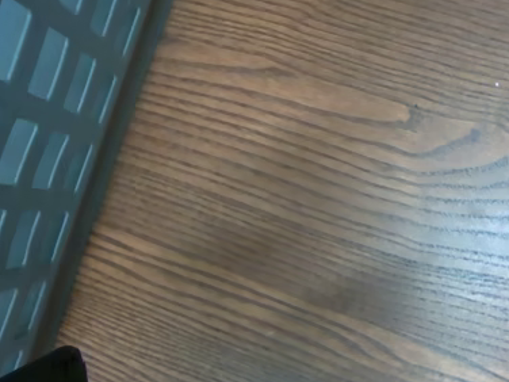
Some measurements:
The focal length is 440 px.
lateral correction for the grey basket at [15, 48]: left
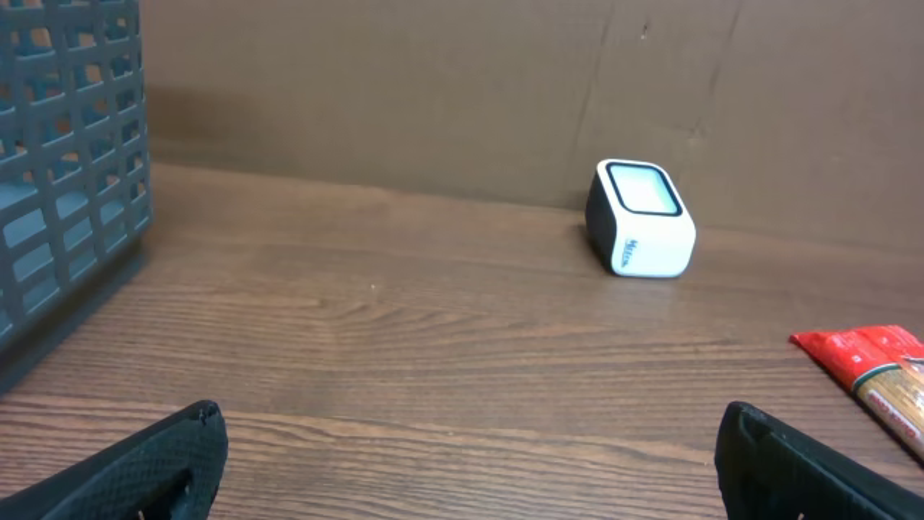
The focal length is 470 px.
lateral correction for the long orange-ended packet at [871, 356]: right
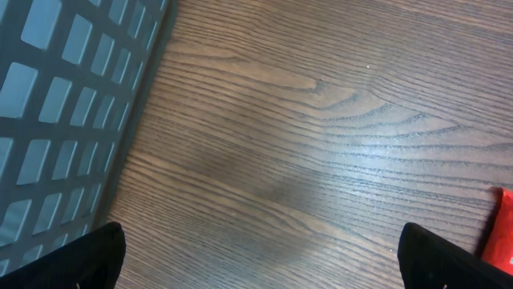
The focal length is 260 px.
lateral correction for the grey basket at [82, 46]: left
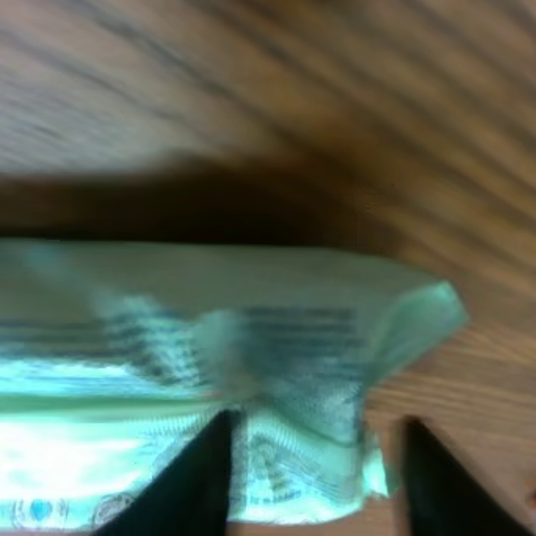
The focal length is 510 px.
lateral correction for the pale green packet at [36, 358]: left
